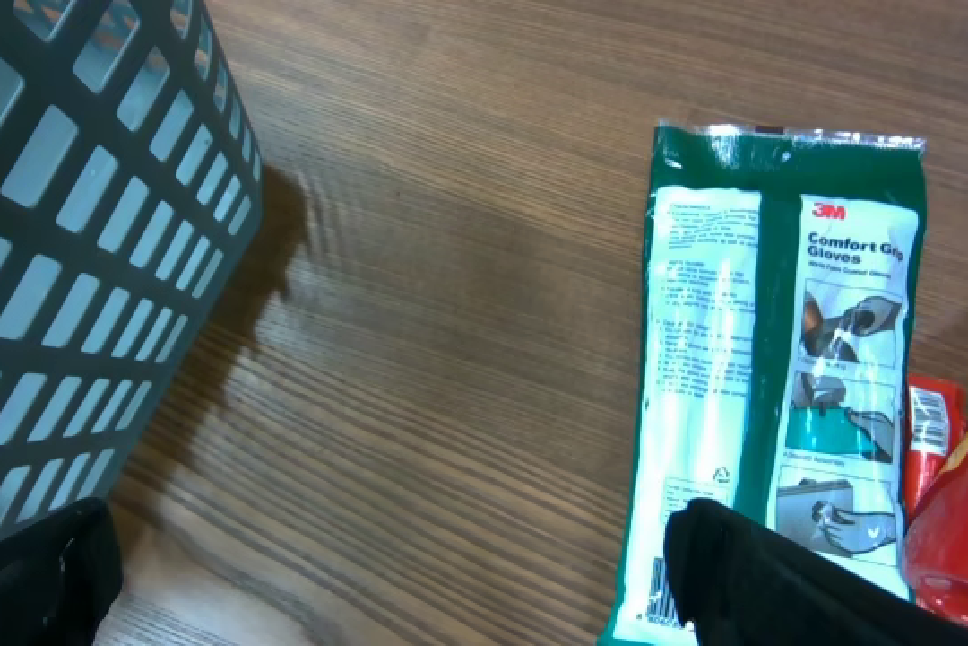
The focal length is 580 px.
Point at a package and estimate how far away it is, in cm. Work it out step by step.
Location: (787, 209)
Opposite edges: (640, 383), (902, 398)
Apparent span = √((902 − 640)² + (398 − 383)²) = 262 px
True span ≈ 12.7 cm
Depth = focal length × true span ÷ apparent span = 580 × 12.7 ÷ 262 = 28.1 cm
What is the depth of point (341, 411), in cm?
32.2
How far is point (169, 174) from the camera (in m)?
0.21
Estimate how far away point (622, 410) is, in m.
0.31
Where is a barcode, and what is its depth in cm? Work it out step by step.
Location: (927, 402)
Opposite edges: (930, 392), (930, 451)
Apparent span = 451 − 392 = 59 px
True span ≈ 3.0 cm
Depth = focal length × true span ÷ apparent span = 580 × 3.0 ÷ 59 = 29.5 cm
